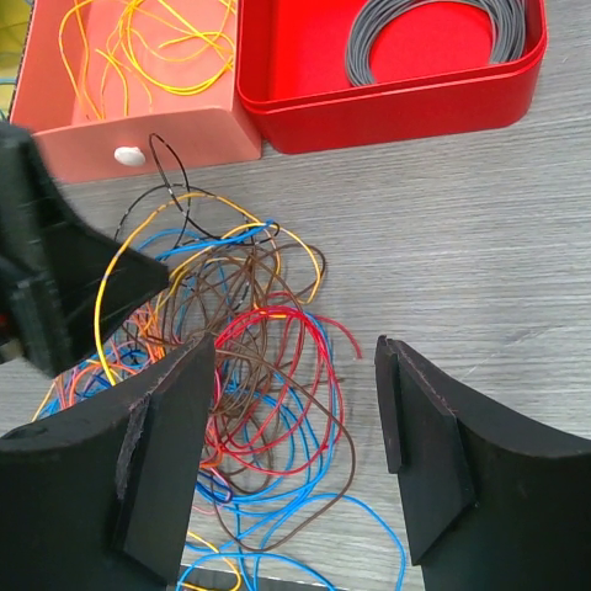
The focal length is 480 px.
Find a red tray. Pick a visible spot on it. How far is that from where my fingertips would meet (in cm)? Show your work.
Where the fingertips would meet: at (295, 353), depth ≈ 14.9 cm
Red tray: at (438, 89), depth ≈ 27.6 cm
Ahead = object depth - fingertip depth = 27.6 - 14.9 = 12.7 cm
Right of the fingertips ≈ 8.0 cm
Down from the fingertips ≈ -13.6 cm
Total distance = sqrt(ahead^2 + right^2 + down^2) = sqrt(12.7^2 + 8.0^2 + (-13.6)^2) = 20.3 cm
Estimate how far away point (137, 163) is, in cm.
35.4
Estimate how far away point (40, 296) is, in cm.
18.1
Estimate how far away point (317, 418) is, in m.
0.301
